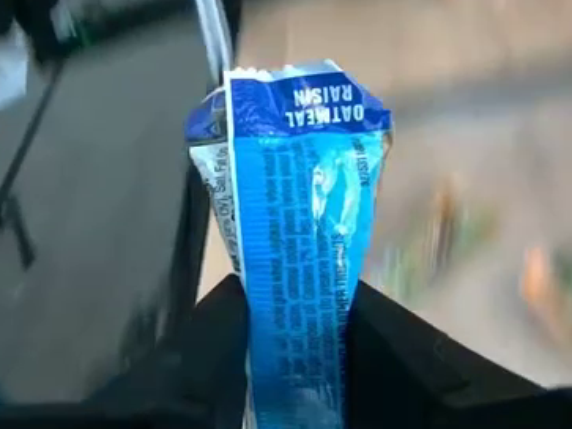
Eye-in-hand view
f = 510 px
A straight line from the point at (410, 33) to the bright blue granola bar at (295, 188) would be 404 millimetres long.
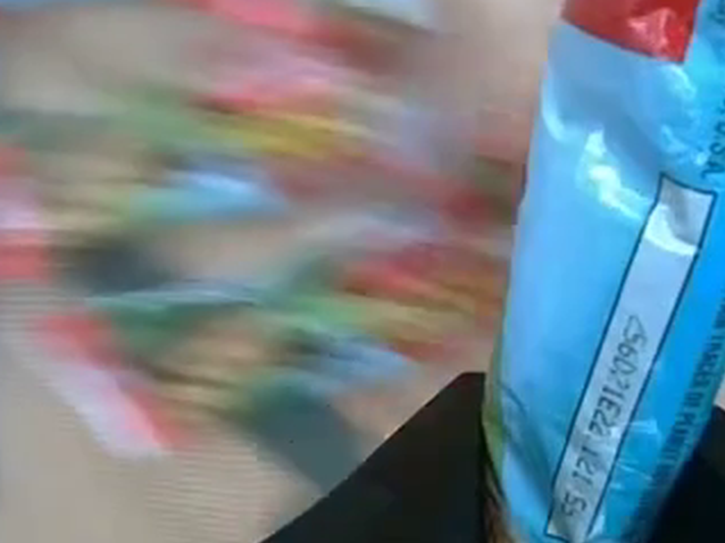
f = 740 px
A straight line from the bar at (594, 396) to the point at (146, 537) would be 203 millimetres long.
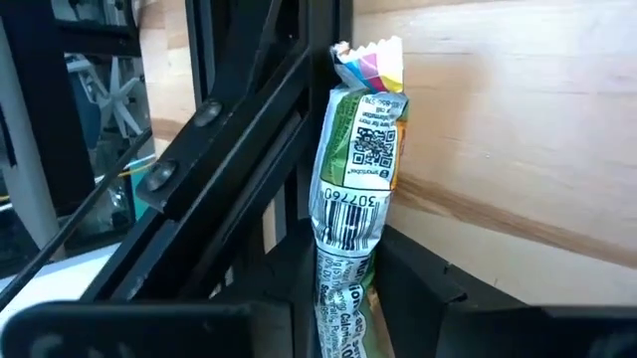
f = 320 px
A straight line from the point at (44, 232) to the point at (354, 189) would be 463 millimetres long.
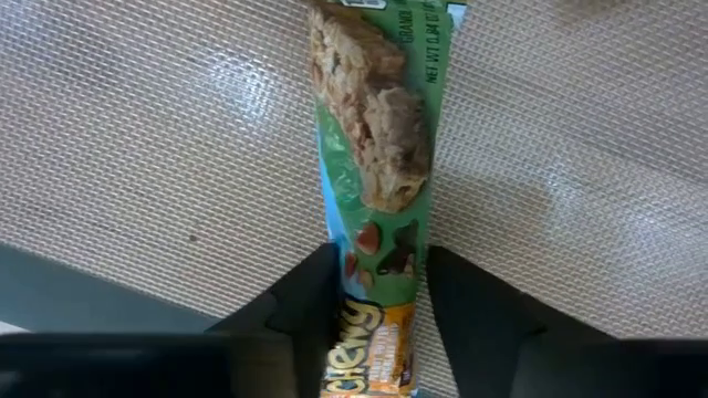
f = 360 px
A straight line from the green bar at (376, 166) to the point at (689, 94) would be 95 millimetres long.
